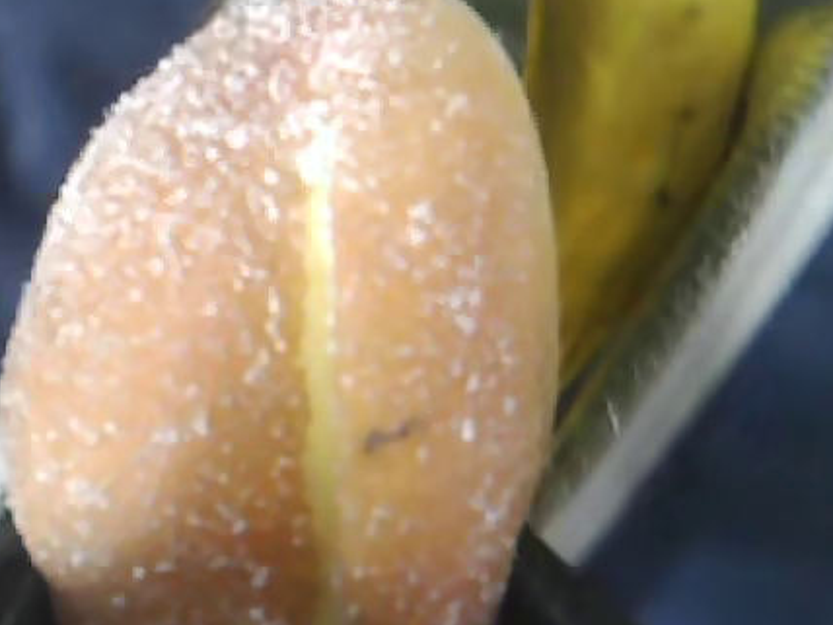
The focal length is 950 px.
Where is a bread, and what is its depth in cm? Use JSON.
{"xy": [277, 390], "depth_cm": 8.0}
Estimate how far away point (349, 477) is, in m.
0.08
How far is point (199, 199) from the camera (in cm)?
8.1
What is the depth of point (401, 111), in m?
0.08
